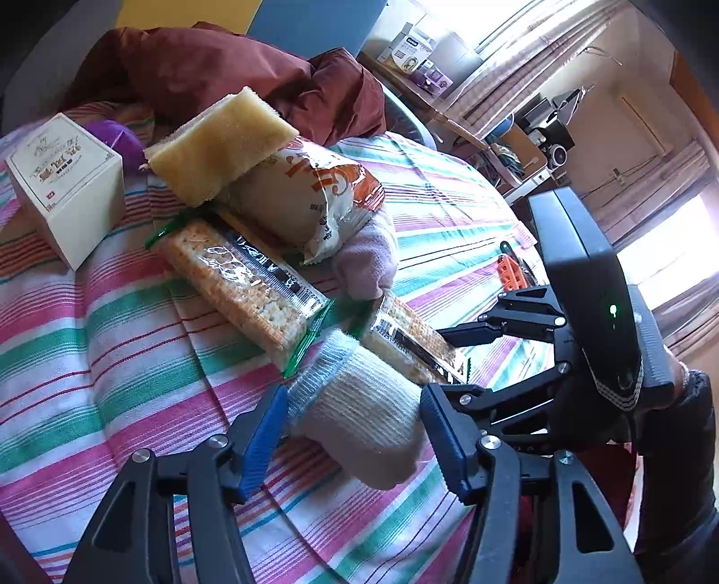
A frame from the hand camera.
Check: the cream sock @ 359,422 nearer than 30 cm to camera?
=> yes
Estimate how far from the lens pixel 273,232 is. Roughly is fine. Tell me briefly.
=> Its depth is about 16 cm.
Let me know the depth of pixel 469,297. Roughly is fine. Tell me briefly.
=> It's about 31 cm away.
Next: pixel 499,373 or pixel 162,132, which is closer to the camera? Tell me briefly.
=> pixel 162,132
